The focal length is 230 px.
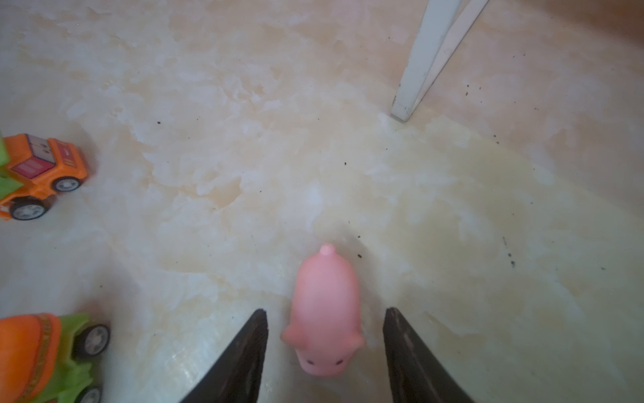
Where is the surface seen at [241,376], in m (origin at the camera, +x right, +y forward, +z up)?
(-0.025, 0.067, -0.052)

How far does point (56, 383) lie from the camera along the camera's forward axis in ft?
0.30

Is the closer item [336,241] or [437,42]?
[437,42]

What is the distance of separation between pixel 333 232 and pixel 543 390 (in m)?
0.11

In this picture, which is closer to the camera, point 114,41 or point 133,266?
point 133,266

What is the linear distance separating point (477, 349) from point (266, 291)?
10.4 centimetres

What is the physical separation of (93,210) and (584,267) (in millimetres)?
275

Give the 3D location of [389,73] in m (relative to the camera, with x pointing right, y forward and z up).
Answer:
(0.047, 0.162, 0.080)

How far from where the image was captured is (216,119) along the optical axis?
15.6 cm

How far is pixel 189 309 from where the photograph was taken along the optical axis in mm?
116

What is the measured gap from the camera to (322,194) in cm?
13.4

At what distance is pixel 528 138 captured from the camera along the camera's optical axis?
14.0 cm

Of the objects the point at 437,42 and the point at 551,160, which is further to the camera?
the point at 551,160

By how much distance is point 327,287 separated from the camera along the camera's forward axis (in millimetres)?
90

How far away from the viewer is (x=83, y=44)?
7.34 inches

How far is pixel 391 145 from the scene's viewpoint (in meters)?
0.14

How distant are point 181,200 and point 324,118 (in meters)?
0.10

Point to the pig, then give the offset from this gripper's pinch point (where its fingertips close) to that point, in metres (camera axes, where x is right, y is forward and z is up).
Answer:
(324, 306), offset (0.001, -0.007, 0.009)
